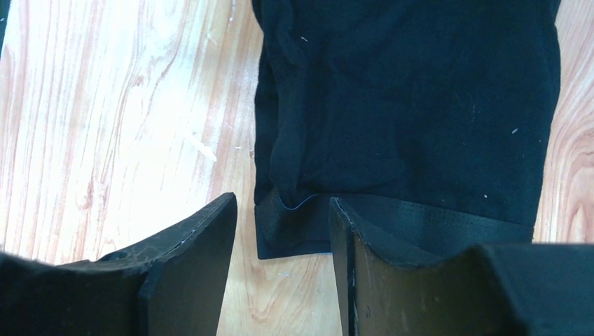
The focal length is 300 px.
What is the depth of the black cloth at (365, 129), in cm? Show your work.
Physical size ≈ 16.9 cm
Edges: (256, 129), (549, 129)
Size in the image = 549 - 256 = 293 px
Depth = focal length · physical size / size in the image = 300 · 16.9 / 293 = 17.3 cm
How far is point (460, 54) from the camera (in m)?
0.177
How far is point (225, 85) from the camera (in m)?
0.174
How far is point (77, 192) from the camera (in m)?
0.168
